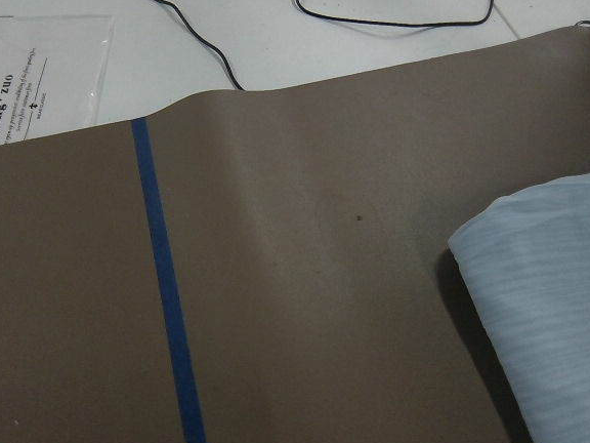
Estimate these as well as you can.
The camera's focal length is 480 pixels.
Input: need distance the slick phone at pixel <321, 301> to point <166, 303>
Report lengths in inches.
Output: I can't see the slick phone here.
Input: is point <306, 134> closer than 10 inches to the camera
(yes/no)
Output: no
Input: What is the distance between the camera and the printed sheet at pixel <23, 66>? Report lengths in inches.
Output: 19.3 inches
